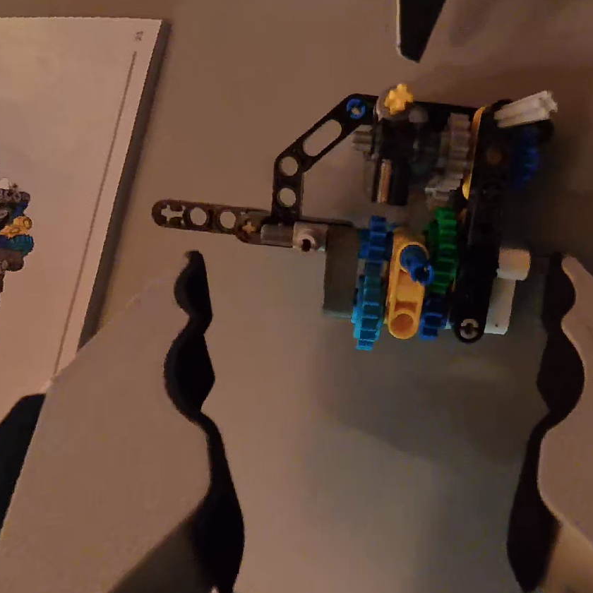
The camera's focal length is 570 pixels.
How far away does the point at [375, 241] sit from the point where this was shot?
13.4 cm
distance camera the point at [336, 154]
18.0 cm
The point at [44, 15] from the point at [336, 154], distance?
14.6 cm
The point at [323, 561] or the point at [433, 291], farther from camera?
The point at [323, 561]
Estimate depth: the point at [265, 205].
18.9 cm
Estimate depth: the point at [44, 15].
24.9 cm
